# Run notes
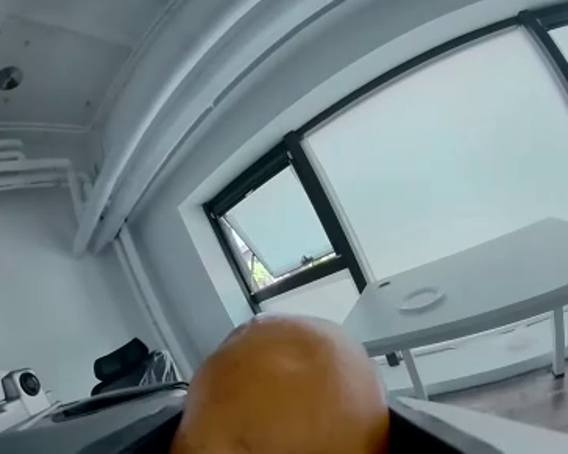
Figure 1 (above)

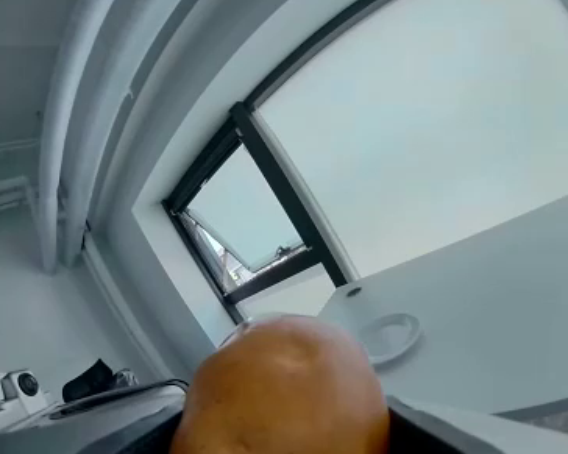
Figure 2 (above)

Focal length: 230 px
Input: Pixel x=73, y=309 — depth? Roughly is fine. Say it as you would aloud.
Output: One hundred sixty-two centimetres.
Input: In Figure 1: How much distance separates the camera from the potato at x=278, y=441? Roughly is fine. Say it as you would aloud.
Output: Five centimetres.
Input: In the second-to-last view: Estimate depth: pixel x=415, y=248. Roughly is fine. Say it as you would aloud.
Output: One hundred thirty-one centimetres.
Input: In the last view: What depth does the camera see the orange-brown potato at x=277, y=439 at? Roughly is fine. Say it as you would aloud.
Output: Five centimetres.
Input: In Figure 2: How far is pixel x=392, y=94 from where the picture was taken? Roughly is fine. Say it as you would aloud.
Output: Ninety-four centimetres.
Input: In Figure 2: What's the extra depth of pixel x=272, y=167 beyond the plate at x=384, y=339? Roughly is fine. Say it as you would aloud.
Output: Eighty centimetres.
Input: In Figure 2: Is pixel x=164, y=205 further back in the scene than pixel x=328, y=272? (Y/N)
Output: Y.
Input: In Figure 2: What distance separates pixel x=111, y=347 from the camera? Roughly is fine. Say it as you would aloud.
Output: One hundred sixty-seven centimetres.
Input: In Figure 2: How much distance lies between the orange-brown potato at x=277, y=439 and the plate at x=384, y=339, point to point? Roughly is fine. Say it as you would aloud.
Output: Forty-two centimetres.
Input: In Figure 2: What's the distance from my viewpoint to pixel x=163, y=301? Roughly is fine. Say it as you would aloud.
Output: One hundred sixty centimetres.
